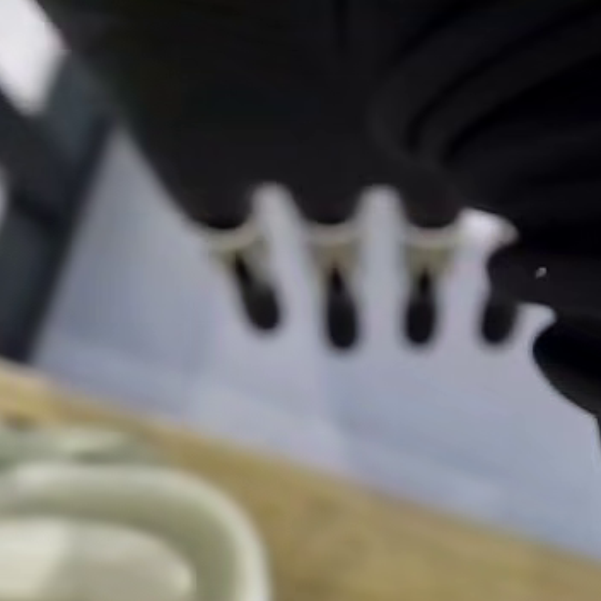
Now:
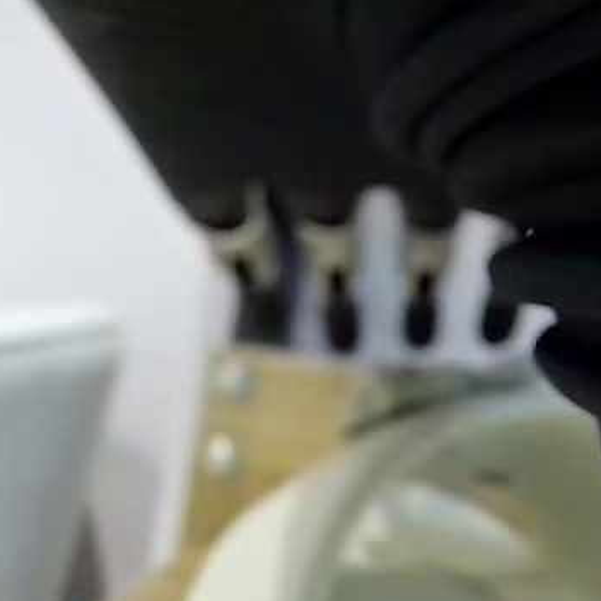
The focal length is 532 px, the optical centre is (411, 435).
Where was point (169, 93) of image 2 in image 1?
on the gripper
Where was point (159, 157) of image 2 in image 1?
on the gripper
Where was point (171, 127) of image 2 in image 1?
on the gripper
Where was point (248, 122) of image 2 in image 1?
on the gripper
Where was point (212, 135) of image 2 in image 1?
on the gripper
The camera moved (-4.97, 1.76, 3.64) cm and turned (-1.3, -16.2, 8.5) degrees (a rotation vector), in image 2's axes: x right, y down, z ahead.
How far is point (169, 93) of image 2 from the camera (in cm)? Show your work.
Same point in image 1: it moves with the camera, so can't triangulate
Estimated depth ≈ 7.6 cm
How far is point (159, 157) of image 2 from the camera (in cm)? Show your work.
Same point in image 1: it moves with the camera, so can't triangulate
Estimated depth ≈ 9.1 cm
